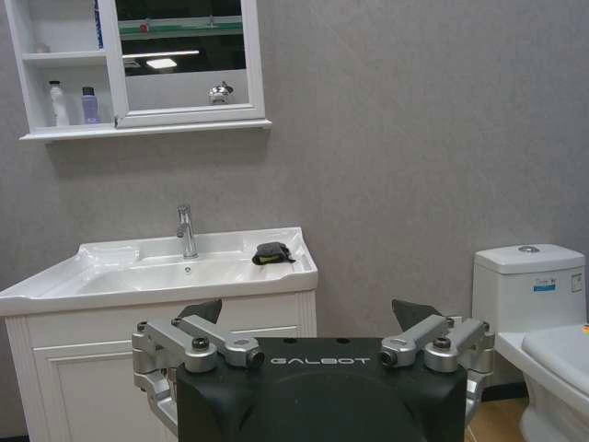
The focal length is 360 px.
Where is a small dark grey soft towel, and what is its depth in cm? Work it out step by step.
Position in the image: (271, 252)
Edges: (255, 254), (289, 251)
Apparent size = √((289 − 255)² + (254 − 251)²) = 34 px
Real size ≈ 11.2 cm
Distance = focal length × real size / apparent size = 360 × 11.2 / 34 = 118.6 cm
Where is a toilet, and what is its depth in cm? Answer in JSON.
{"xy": [528, 287], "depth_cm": 126.5}
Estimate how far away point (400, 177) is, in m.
1.337
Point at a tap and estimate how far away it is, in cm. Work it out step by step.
Position in the image: (185, 232)
Edges: (181, 205), (189, 257)
Apparent size = √((189 − 181)² + (257 − 205)²) = 53 px
Real size ≈ 18.6 cm
Distance = focal length × real size / apparent size = 360 × 18.6 / 53 = 126.3 cm
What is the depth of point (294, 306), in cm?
90.7
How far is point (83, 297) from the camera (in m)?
0.856
